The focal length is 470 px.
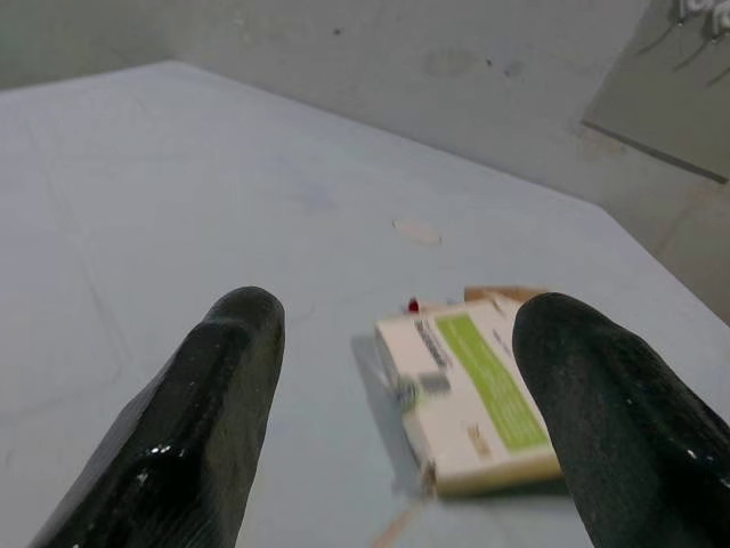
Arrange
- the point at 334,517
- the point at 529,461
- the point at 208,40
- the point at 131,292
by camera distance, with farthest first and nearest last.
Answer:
the point at 208,40
the point at 131,292
the point at 529,461
the point at 334,517

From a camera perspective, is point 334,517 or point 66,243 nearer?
point 334,517

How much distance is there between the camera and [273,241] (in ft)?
1.111

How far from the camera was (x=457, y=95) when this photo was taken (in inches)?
32.99

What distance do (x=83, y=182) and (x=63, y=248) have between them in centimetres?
9.0

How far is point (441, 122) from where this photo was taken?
851 mm

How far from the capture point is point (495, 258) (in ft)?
1.504

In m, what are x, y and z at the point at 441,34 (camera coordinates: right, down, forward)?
(0.128, -0.419, 0.811)

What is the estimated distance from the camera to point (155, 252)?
0.280 meters

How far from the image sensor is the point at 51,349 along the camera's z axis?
0.196 metres

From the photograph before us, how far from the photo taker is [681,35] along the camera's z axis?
0.787m

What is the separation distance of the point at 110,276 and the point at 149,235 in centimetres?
5.2

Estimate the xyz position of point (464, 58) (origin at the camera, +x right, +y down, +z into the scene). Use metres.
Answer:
(0.170, -0.382, 0.822)

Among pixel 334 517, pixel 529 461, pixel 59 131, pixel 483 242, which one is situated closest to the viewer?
pixel 334 517

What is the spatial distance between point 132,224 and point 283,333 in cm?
23.8

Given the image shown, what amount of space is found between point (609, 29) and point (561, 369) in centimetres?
92.7

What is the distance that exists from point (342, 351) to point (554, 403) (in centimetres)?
18.2

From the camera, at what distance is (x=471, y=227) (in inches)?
20.24

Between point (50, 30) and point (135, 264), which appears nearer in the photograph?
point (135, 264)

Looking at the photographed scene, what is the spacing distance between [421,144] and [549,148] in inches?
9.41

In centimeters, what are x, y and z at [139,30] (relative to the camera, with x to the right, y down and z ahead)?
(-42.0, -44.4, 84.0)

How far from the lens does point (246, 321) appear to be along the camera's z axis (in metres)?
0.085

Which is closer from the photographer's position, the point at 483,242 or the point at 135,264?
the point at 135,264
